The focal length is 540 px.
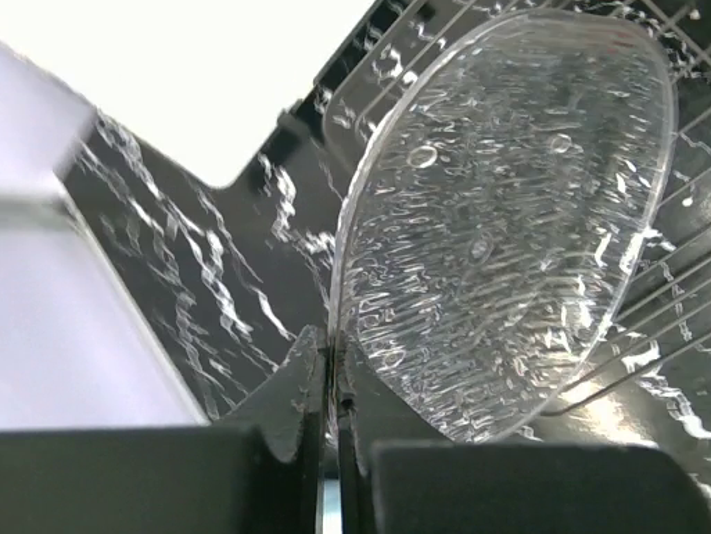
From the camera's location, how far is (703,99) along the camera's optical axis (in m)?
0.366

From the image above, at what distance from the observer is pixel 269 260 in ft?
1.757

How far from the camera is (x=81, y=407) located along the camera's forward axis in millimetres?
561

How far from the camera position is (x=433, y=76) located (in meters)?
0.133

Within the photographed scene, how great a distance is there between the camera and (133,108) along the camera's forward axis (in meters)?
0.477

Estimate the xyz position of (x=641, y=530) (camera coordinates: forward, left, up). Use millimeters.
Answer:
(30, -16, -15)

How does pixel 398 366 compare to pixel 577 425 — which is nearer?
pixel 398 366

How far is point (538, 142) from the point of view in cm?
15.1

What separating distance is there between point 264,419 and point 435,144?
8.9 cm

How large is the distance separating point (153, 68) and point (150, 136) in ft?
0.202

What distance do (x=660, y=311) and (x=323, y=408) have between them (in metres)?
0.367

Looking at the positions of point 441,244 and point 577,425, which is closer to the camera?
point 441,244

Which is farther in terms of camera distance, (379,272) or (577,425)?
(577,425)

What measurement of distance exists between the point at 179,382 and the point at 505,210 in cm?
52.5

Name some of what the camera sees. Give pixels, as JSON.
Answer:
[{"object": "glass plate", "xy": [507, 232]}]

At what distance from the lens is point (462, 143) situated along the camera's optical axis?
0.472 ft

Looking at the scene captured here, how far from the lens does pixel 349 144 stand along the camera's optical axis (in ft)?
1.605

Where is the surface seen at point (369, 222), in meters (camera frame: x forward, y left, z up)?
(0.144, -0.004, 0.012)
